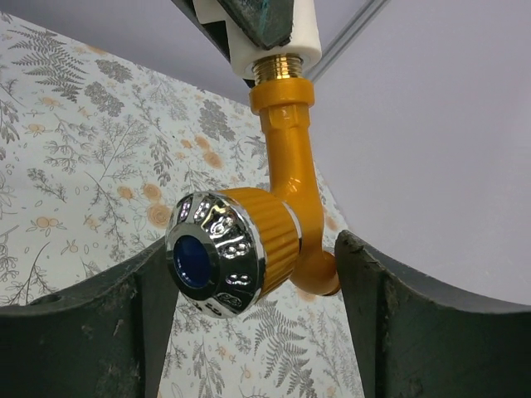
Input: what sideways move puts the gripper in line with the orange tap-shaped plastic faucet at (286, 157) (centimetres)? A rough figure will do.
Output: Should be 1 centimetre to the right.
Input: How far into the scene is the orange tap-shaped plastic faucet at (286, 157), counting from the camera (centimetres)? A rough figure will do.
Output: Roughly 13 centimetres from the viewpoint.
